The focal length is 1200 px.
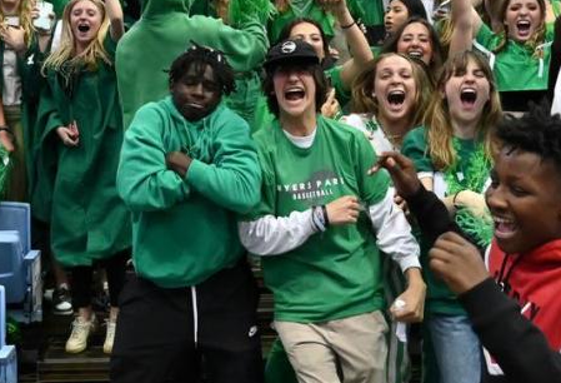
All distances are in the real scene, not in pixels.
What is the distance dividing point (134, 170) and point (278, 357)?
924 millimetres

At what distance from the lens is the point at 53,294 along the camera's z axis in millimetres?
6355

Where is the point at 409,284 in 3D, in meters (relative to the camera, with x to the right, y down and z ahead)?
(0.45, 0.32, 4.16)

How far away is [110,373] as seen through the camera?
14.2ft

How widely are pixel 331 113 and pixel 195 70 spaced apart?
1015mm

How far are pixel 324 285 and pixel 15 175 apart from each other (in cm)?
284

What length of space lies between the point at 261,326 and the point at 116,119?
122 cm

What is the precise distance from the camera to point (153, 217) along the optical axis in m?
4.37

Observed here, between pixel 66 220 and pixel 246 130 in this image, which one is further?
pixel 66 220

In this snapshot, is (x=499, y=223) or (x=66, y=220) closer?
(x=499, y=223)

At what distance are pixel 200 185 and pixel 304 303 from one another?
1.86ft

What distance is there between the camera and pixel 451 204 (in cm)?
428

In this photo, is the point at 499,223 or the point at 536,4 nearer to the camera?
the point at 499,223

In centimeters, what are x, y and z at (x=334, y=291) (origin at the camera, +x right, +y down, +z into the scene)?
(19, 35, 428)

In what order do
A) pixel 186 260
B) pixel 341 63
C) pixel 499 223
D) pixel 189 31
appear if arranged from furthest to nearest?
pixel 341 63 > pixel 189 31 > pixel 186 260 > pixel 499 223

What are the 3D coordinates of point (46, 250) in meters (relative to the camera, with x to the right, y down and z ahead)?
(-1.26, 0.32, 6.62)

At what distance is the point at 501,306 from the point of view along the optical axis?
7.08 feet

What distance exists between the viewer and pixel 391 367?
4440 mm

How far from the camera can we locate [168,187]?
13.8ft

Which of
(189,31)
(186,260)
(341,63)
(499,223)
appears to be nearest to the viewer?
(499,223)

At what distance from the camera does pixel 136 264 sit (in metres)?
4.38

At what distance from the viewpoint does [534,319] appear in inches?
96.1

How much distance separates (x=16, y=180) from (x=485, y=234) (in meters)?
3.28
